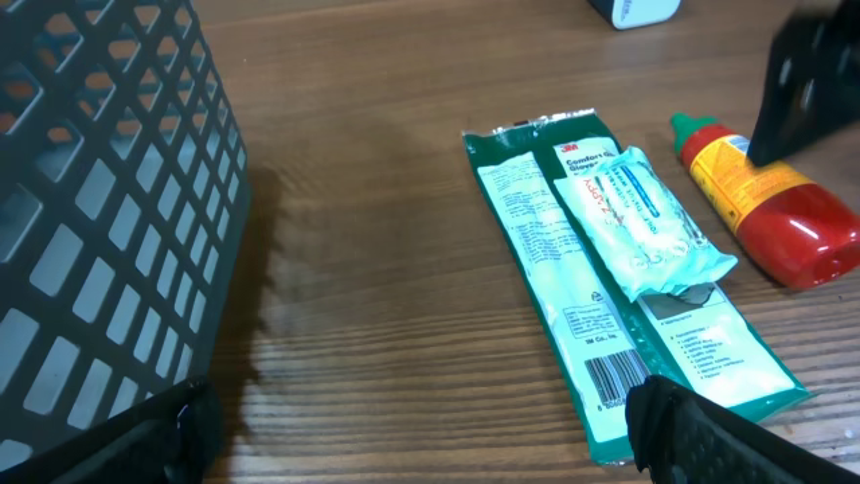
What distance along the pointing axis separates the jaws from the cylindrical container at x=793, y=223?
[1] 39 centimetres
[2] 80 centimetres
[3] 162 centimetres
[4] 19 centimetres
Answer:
4
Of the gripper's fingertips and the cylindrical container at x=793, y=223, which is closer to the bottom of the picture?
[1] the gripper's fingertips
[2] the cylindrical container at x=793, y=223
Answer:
1
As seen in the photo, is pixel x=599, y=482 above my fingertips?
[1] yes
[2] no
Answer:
2
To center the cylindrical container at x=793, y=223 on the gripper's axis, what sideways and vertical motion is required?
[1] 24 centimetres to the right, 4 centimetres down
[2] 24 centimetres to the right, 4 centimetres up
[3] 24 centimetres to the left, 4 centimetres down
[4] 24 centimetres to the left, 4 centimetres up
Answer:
1
